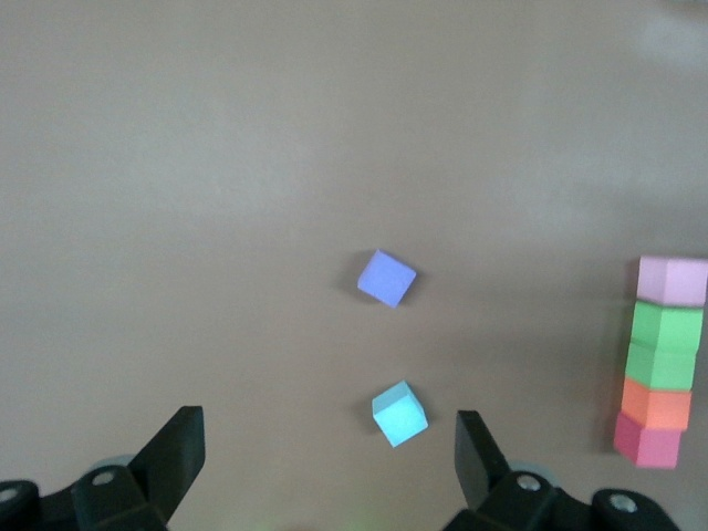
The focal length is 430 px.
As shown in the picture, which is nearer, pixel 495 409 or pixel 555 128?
pixel 555 128

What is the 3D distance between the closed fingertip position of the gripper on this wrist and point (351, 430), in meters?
0.57

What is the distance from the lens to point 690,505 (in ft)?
2.34

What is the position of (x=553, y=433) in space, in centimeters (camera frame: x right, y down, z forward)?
(32.1, 26.7, 69.8)

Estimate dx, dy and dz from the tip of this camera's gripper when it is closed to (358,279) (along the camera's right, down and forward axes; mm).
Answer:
(13, -48, 504)

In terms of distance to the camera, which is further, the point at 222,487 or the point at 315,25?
the point at 222,487

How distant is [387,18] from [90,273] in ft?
1.96

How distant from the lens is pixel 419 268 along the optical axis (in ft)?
2.19

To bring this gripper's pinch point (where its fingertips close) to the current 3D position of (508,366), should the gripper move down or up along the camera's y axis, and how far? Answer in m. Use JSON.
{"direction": "down", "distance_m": 0.092}

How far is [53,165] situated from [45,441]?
0.45 m

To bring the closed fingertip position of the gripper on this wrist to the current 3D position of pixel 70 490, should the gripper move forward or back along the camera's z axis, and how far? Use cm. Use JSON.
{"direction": "back", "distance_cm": 5.5}

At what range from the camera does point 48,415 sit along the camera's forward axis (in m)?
0.69

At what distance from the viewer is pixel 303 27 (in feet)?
2.05

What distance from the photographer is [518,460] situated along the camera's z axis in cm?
70.3

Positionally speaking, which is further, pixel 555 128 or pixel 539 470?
pixel 539 470

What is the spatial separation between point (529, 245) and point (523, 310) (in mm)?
103

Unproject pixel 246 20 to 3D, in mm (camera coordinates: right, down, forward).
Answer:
(-164, -367, 625)

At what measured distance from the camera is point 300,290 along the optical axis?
0.67 m

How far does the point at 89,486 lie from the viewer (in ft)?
0.34

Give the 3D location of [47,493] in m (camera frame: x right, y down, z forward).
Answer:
(-0.516, 0.372, 0.707)

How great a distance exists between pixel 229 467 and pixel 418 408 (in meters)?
0.33

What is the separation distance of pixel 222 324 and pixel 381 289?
26.2 centimetres

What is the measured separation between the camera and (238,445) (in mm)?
700

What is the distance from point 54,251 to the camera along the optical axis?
662 mm

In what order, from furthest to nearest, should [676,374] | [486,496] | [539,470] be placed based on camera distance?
[539,470]
[676,374]
[486,496]

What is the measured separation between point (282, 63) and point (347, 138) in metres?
0.15

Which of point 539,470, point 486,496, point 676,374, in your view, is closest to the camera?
point 486,496
